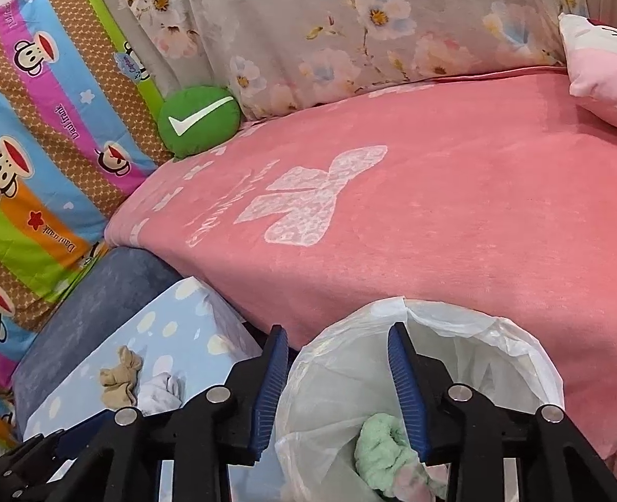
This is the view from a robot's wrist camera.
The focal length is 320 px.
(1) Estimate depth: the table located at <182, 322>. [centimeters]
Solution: The table located at <182, 322> sits about 49.3 cm away.
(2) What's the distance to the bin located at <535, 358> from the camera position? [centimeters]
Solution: Somewhere near 20.1 cm.
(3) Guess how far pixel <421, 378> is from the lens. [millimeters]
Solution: I'd estimate 85 mm.
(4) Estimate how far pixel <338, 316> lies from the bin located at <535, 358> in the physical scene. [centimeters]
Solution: That's roughly 25.8 cm.
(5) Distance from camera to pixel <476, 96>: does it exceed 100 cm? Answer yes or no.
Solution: no
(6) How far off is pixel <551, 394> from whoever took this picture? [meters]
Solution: I'd say 0.171 m.
